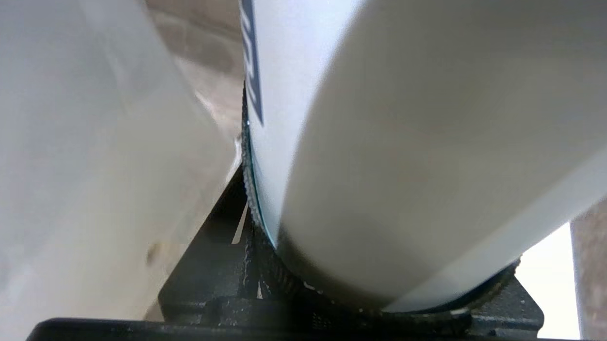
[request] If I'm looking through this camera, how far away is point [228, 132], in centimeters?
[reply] about 34.5 centimeters
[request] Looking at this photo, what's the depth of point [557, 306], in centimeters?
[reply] about 24.3 centimeters
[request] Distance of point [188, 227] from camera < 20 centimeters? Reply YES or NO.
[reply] NO
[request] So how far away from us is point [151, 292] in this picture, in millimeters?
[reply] about 239 millimeters
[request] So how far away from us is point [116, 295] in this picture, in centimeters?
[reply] about 21.7 centimeters
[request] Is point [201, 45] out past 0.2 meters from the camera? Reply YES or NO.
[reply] YES
